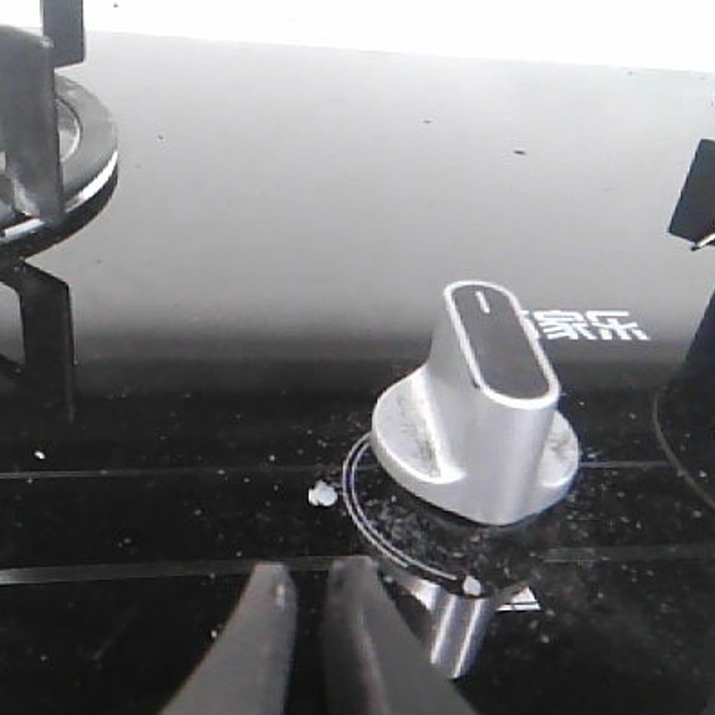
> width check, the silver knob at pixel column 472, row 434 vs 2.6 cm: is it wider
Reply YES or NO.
YES
